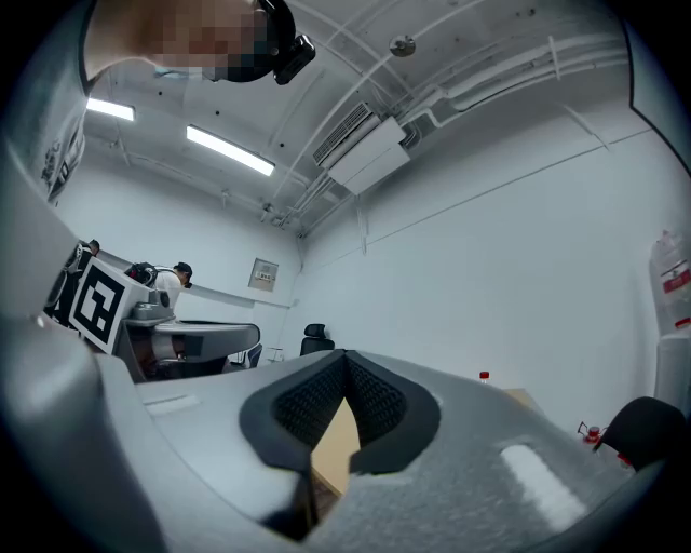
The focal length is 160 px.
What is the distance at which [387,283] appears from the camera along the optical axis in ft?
4.796

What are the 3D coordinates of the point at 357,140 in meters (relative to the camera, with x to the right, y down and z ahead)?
(0.106, -1.308, 1.375)

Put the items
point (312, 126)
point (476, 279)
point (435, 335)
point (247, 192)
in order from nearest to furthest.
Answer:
1. point (476, 279)
2. point (435, 335)
3. point (312, 126)
4. point (247, 192)

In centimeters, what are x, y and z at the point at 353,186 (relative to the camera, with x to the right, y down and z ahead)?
(7.6, -103.1, 183.1)

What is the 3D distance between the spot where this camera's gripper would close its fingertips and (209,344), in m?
0.113

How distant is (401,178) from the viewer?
1.713 m

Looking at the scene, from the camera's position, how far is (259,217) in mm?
2749

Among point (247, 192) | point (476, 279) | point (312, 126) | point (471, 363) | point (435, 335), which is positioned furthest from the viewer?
point (247, 192)

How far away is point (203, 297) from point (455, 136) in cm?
381.0

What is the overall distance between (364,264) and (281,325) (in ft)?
6.021

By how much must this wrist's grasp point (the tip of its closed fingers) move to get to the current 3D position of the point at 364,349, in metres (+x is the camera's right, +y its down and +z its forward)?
(0.164, 0.655, 1.314)

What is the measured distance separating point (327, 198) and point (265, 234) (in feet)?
4.367

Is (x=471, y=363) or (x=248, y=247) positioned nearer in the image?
(x=471, y=363)

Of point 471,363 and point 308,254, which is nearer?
point 471,363

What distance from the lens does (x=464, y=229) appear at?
1.042 metres

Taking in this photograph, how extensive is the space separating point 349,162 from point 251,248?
2.081m

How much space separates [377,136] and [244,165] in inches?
75.20

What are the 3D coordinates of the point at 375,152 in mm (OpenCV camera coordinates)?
(278, -1192, 1414)

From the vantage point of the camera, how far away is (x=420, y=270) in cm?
124.6

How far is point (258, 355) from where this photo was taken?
5.319ft

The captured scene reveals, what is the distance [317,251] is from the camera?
268.2cm

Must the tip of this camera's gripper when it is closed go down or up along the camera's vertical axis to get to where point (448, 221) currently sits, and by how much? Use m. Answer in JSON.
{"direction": "up", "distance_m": 0.456}

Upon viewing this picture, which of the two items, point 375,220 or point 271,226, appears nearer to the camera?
point 375,220

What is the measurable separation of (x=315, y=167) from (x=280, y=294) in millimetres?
2086

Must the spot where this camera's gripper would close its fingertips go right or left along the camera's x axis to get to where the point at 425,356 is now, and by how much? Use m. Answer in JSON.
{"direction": "right", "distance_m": 0.554}

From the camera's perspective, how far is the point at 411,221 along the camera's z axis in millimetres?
1443

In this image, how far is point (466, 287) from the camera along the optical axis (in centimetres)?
93.8
